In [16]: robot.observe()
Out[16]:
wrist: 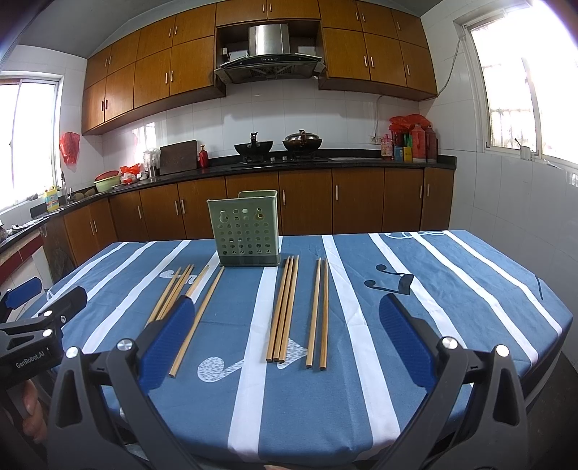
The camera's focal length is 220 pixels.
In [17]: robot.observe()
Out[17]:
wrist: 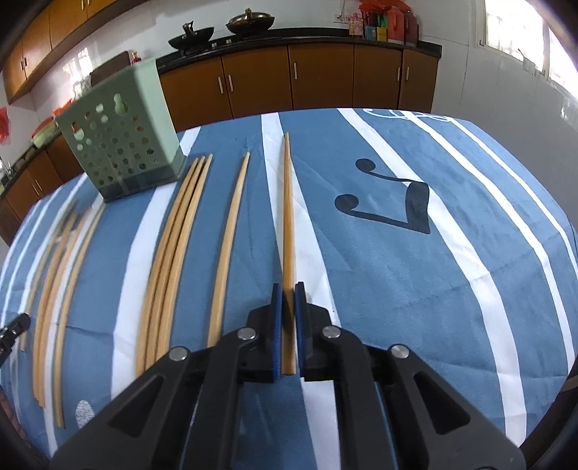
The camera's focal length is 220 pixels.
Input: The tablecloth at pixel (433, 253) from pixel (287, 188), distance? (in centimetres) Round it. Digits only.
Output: 13
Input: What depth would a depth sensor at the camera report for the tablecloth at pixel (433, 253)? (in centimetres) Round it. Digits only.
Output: 14
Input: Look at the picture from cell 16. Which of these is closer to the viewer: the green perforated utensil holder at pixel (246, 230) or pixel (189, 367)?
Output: pixel (189, 367)
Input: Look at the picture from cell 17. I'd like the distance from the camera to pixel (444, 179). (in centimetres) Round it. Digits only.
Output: 20
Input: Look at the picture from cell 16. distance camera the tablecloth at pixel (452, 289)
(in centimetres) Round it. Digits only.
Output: 31
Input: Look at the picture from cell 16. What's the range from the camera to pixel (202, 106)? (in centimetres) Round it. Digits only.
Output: 176
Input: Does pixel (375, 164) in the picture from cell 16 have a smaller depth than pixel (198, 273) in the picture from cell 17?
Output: no
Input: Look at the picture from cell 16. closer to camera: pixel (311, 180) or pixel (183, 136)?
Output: pixel (311, 180)
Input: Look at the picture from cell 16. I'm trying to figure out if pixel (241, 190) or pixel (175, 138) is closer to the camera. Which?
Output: pixel (241, 190)
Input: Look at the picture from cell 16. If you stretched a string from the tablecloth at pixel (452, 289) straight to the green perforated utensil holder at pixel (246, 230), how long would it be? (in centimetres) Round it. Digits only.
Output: 40
